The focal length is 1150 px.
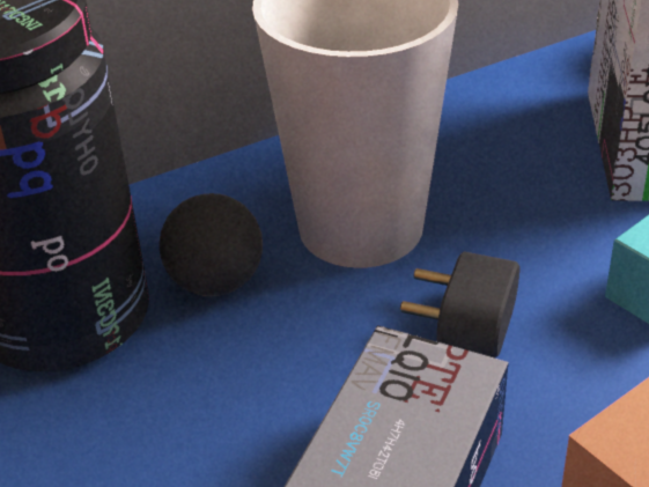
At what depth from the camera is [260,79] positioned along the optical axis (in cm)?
51.3

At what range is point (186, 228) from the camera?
43.0cm

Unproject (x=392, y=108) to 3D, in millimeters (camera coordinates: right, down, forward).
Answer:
(24, -48, 406)

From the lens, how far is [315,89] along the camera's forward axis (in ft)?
1.318

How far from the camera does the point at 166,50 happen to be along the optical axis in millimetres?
481

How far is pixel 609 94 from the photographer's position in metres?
0.495

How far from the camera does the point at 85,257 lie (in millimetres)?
394

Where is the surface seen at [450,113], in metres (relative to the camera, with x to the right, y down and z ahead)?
(0.060, -0.062, 0.545)

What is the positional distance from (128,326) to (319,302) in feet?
0.242

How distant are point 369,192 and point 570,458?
0.471 feet

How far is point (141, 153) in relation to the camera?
0.506m

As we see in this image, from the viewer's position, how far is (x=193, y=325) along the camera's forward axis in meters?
0.443

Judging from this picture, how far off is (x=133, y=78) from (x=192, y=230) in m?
0.088

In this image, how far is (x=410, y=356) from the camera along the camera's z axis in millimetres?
374

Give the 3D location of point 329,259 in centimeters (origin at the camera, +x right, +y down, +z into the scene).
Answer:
(0.2, 0.7, 46.6)
